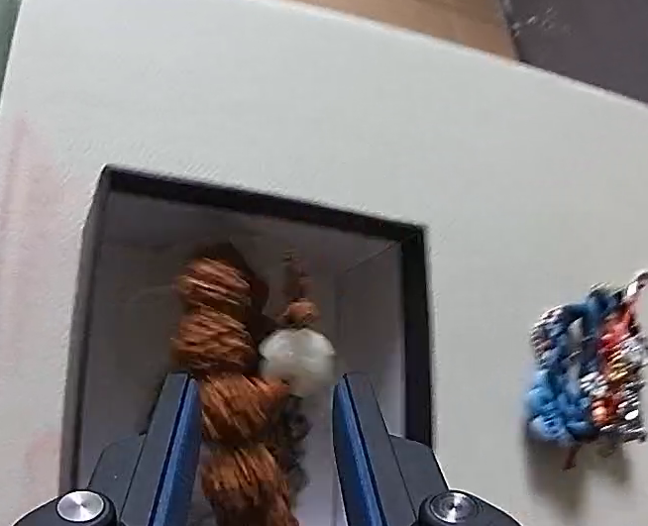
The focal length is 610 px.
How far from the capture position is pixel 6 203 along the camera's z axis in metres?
0.192

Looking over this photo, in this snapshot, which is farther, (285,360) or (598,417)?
(598,417)

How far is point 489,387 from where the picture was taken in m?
0.262

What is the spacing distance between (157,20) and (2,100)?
0.078 m

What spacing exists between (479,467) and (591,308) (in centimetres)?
10.1

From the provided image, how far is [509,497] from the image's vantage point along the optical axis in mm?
250

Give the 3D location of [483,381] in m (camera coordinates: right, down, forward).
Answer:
(0.071, 0.053, 0.262)

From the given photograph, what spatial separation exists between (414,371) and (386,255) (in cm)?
4.1

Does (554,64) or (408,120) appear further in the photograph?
(554,64)

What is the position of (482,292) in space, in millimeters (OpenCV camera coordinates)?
(73, 14, 275)

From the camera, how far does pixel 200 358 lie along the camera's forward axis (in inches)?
6.20

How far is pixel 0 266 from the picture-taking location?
0.609ft

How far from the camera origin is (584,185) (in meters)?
0.332

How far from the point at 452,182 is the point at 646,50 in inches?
28.07

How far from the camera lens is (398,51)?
0.299m

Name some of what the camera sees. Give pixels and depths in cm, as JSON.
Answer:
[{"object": "box", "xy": [259, 240], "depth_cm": 19.4}]

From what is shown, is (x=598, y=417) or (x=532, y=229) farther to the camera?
(x=532, y=229)

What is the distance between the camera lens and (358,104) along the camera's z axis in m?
0.276
